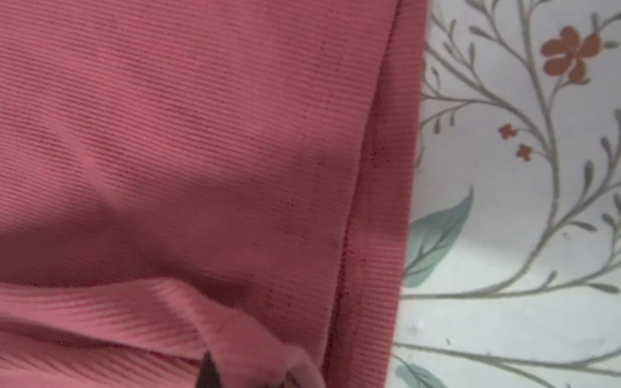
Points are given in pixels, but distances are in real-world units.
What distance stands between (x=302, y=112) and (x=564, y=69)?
0.07 metres

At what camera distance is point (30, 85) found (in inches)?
5.08

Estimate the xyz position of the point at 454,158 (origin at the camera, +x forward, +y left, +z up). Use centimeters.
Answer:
(13.1, -3.9, 1.0)

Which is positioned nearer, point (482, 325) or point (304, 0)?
point (304, 0)

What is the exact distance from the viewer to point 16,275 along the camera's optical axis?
145mm

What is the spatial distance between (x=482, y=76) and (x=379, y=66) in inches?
1.06

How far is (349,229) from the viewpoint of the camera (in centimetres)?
13.4

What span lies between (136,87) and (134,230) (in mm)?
43

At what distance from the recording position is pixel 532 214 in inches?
5.24

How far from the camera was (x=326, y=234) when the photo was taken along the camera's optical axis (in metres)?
0.13

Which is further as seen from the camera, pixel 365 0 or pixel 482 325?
pixel 482 325

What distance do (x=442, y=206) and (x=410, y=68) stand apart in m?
0.04

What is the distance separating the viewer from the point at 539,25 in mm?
120

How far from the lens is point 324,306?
0.446 ft

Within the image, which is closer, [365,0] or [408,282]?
[365,0]

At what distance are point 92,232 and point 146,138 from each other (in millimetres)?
36

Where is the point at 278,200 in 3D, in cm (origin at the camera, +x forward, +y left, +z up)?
(13.3, 1.0, -0.1)

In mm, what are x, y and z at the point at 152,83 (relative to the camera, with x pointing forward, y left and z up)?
(126, 48, 31)

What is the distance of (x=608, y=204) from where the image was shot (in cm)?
13.1

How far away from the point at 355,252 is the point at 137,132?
0.239 ft

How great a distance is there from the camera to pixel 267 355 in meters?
0.09
